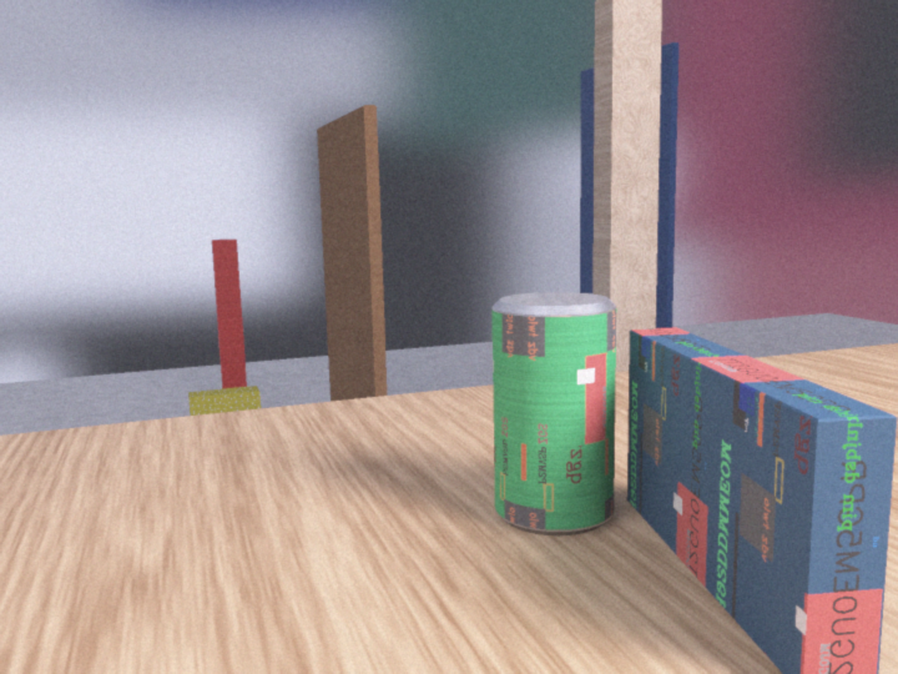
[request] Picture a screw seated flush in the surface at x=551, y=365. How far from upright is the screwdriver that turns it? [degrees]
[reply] 90 degrees
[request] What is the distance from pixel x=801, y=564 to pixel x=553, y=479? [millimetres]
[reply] 152 mm
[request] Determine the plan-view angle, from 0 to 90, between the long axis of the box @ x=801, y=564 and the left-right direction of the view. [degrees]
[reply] 84 degrees
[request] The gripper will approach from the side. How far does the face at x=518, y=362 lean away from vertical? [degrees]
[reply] 0 degrees
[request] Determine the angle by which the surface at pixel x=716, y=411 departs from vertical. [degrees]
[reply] 0 degrees
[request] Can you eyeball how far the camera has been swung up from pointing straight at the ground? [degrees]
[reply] 80 degrees
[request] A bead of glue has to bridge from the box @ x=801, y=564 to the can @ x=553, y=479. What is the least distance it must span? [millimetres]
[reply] 13 mm
